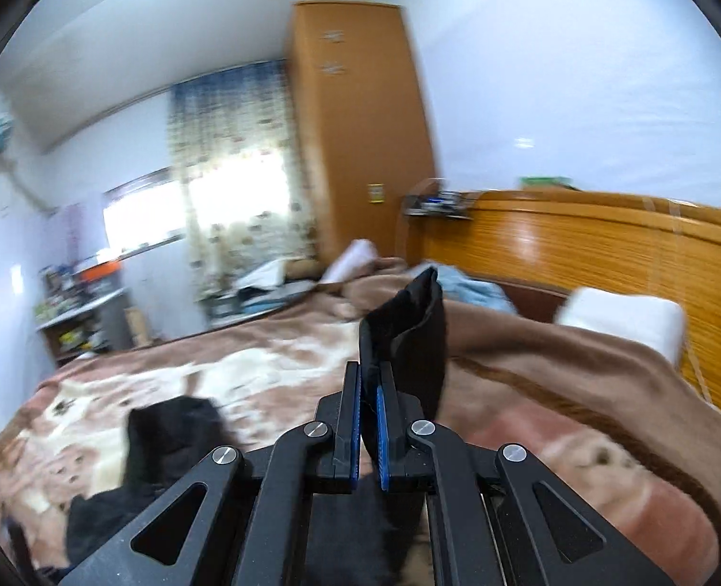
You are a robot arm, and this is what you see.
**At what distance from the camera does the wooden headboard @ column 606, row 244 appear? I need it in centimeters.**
Somewhere near 51.5 centimeters.

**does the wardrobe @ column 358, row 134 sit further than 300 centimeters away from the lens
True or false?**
false

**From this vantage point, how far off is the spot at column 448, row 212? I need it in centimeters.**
Somewhere near 106.1 centimeters.

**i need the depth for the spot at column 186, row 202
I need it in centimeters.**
Depth: 163.5 centimeters.

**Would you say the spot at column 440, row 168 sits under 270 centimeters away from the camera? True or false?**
true

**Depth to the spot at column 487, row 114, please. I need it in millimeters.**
I'd estimate 901 millimeters.

